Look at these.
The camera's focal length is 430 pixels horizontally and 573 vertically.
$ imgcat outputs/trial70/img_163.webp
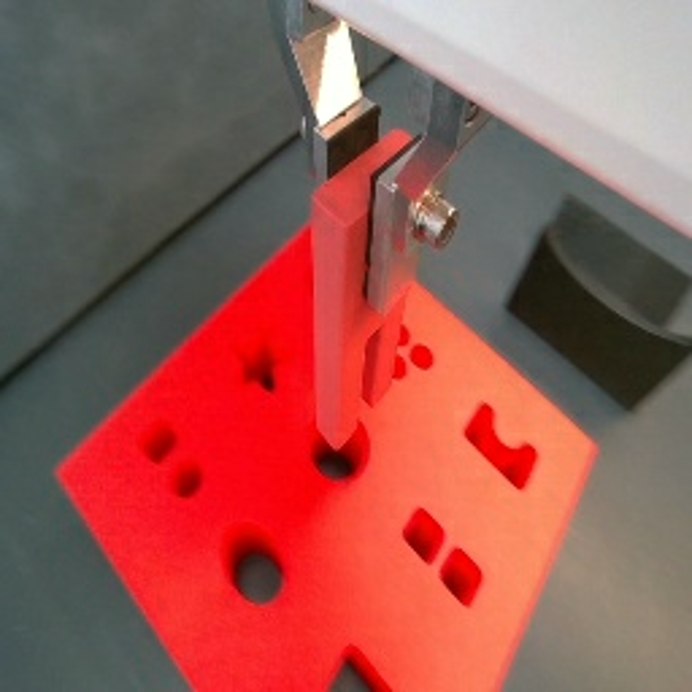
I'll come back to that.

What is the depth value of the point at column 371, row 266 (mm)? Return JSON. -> {"answer_mm": 129}
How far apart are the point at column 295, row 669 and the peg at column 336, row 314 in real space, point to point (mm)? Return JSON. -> {"answer_mm": 140}
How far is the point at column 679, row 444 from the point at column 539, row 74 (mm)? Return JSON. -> {"answer_mm": 367}
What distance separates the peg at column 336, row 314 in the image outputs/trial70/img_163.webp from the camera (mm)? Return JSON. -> {"answer_mm": 140}
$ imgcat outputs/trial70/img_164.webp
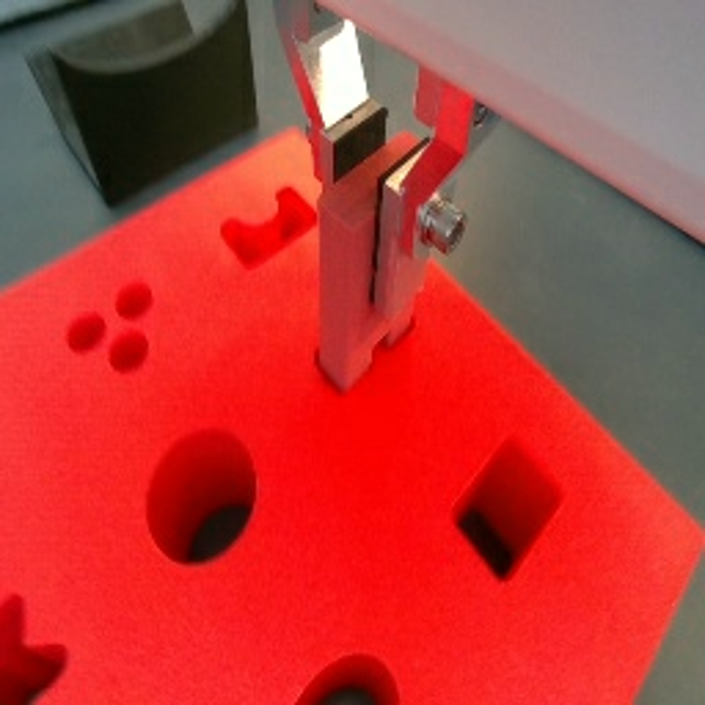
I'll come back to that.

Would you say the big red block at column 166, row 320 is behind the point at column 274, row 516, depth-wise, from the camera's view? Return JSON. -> {"answer": true}
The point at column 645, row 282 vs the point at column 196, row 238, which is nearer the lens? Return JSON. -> {"answer": "point at column 196, row 238"}
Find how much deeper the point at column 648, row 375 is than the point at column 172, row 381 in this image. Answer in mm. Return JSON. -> {"answer_mm": 75}
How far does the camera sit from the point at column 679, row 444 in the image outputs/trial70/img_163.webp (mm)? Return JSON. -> {"answer_mm": 328}
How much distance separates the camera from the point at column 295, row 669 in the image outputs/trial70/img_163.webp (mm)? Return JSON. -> {"answer_mm": 203}
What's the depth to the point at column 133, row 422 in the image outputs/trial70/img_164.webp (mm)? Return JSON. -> {"answer_mm": 151}
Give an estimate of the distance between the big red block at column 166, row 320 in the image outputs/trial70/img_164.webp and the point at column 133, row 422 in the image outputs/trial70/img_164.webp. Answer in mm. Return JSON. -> {"answer_mm": 36}
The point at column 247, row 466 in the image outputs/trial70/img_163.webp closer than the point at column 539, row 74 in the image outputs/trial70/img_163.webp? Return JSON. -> {"answer": false}
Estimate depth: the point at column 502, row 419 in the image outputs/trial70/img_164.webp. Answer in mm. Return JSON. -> {"answer_mm": 159}
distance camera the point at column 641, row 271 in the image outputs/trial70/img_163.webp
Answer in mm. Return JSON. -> {"answer_mm": 367}
